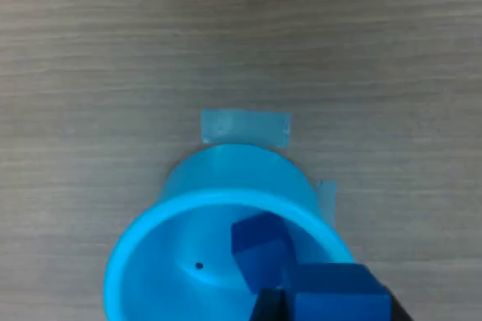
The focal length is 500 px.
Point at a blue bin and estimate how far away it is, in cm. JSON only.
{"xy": [175, 285], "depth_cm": 26.0}
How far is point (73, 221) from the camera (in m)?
0.276
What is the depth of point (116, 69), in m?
0.245
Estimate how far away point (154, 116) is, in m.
0.252
